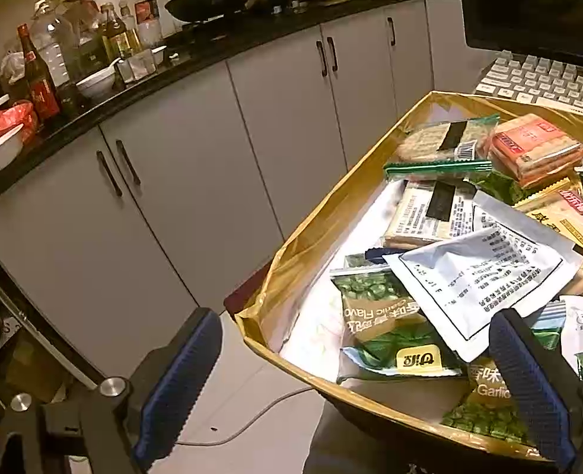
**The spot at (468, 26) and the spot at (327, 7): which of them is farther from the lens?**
The spot at (327, 7).

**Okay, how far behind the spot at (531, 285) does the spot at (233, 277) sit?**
~103.4 cm.

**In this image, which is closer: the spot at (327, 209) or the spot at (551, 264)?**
The spot at (551, 264).

